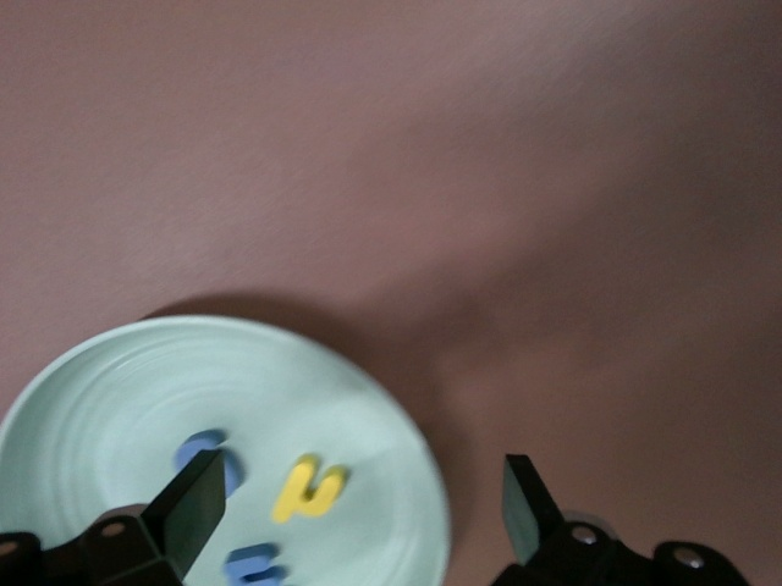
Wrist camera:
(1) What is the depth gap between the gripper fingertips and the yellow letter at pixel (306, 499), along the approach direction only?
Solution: 48 mm
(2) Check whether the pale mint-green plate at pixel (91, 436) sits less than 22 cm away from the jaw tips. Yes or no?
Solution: yes
